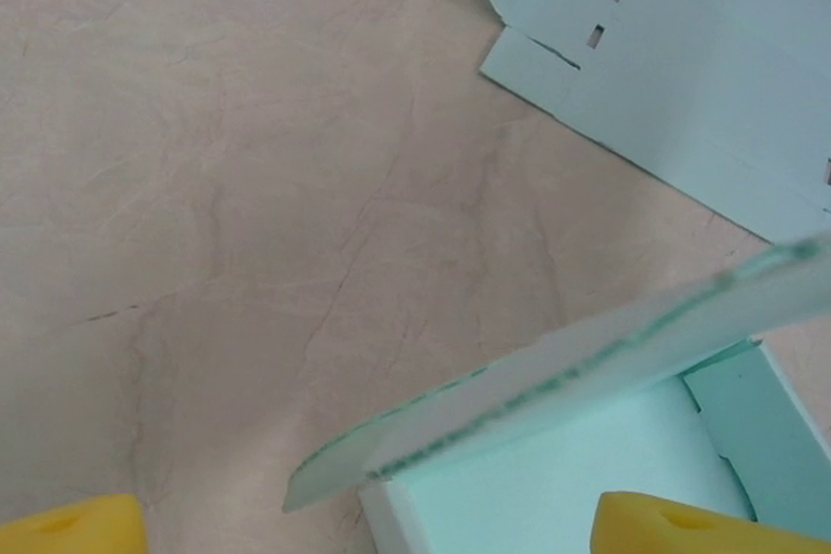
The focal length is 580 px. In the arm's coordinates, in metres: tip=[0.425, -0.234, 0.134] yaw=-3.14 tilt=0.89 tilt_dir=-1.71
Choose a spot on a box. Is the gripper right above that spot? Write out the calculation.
Box: pixel (550, 542)
Going straight down, the gripper lands at: (307, 547)
Gap right in the image ≈ 0.088 m
Gap up in the image ≈ 0.002 m
Image right, in the arm's axes = (cos(yaw), sin(yaw)) = (cos(-3.14), sin(-3.14)) = (-1.000, -0.002)
Image up, in the arm's axes = (-sin(yaw), cos(yaw)) = (0.002, -1.000)
Move = gap right · image right + gap up · image up = 0.088 · (-1.000, -0.002) + 0.002 · (0.002, -1.000) = (-0.088, -0.002) m
New position = tip + move = (0.425, -0.234) + (-0.088, -0.002) = (0.337, -0.236) m
Distance to move = √((-0.088)² + (-0.002)²) = 0.088 m
Lined up (within 0.02 m)? 0.088 ≥ 0.02, so no
